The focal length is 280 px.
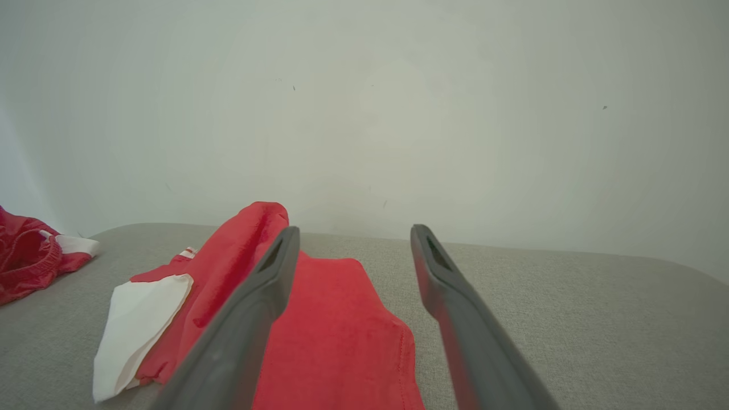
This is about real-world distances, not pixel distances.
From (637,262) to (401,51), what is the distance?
0.508 m

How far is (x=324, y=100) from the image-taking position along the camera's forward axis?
21.95 inches

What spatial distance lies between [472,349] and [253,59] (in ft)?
2.188

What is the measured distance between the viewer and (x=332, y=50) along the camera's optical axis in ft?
1.704

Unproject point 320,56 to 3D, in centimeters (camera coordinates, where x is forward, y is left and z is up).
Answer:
(52.8, 8.8, 32.9)

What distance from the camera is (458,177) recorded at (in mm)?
558

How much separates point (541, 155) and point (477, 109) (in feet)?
0.480

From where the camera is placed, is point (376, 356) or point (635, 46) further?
point (635, 46)

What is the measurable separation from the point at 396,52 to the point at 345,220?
1.152ft

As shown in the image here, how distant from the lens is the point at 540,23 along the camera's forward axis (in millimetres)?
437

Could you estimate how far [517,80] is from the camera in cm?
47.4

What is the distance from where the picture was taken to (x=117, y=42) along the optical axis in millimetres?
607

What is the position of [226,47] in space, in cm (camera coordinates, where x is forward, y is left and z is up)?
(56.0, 28.9, 37.2)

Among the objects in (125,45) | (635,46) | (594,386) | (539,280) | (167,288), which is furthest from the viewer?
(125,45)

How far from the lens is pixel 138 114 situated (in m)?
0.664

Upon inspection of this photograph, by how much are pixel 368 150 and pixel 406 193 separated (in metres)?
0.122

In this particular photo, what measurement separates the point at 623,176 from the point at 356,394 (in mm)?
599

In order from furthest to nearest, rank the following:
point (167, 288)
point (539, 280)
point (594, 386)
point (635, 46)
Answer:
point (635, 46) > point (539, 280) > point (167, 288) > point (594, 386)

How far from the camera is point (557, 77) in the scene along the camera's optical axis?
1.508ft

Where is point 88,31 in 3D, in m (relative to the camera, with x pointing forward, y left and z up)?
(0.612, 0.662, 0.468)

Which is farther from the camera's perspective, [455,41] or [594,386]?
[455,41]

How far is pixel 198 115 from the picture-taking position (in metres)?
0.629

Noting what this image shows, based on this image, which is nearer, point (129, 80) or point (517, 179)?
point (517, 179)
